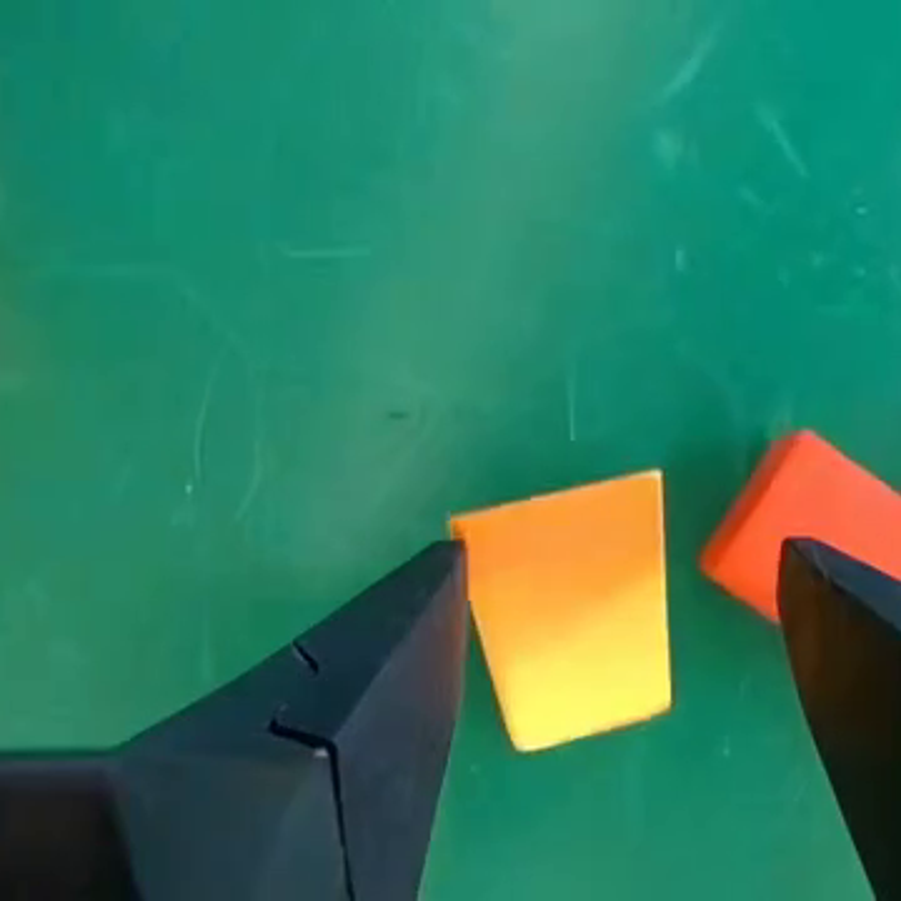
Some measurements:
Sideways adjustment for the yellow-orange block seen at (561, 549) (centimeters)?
Left by 1.1 centimeters
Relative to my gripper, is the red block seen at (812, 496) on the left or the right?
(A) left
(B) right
B
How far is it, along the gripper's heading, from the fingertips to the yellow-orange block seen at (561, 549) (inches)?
0.5 inches
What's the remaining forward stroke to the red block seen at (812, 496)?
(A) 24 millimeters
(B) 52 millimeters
A
